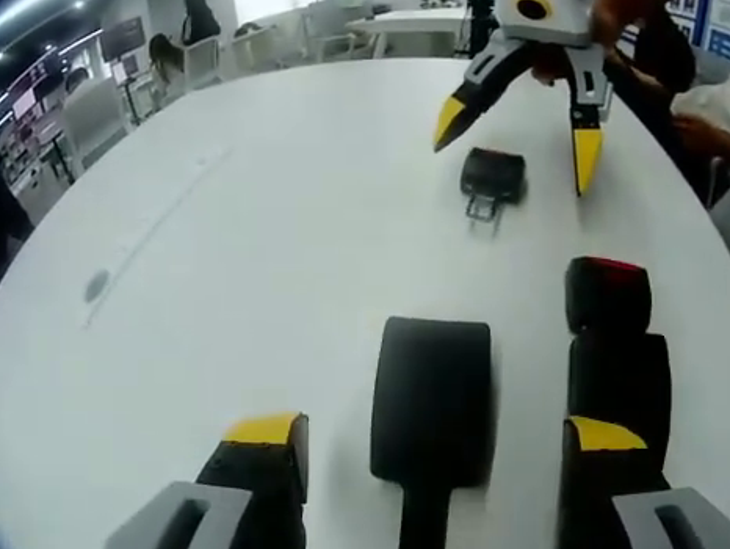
Find the distance between the spot at (235, 157) and the camera. 379 millimeters
Which is closer to where the photo was taken from, the spot at (270, 327) or the spot at (447, 0)? The spot at (270, 327)
Tell me the distance between the spot at (187, 55) and the spot at (525, 80). 2847 millimeters
At what distance from the camera does the spot at (675, 386) appear? 118 millimeters
what is distance between the spot at (517, 366) and the spot at (447, 0) 4011 millimeters
